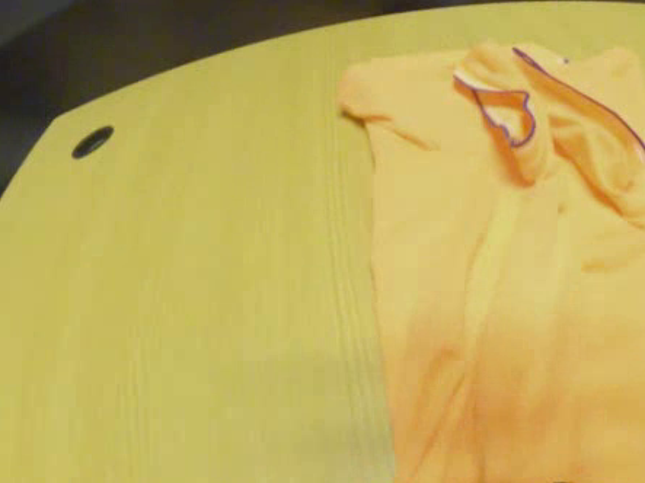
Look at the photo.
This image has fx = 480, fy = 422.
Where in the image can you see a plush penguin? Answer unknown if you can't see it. unknown
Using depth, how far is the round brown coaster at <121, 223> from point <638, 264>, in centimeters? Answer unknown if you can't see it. unknown
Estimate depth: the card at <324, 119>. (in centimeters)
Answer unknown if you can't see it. unknown
Where in the image do you see the orange shirt, and how far from the camera (in centimeters)? Answer unknown if you can't see it. <552, 338>, 17.7 cm
